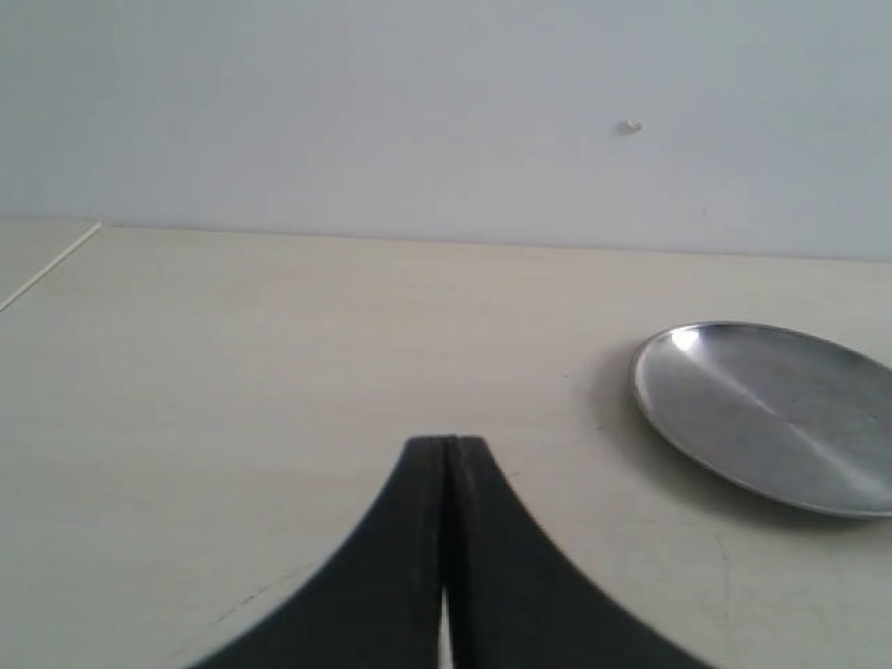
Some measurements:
find the forward offset of the plate at pixel (x=768, y=417) from the fingertips along the tool axis
I'd say 30.5 centimetres.

Need to know: does aligning with the plate at pixel (x=768, y=417) require a leftward move of the jaws? Yes or no?
No.

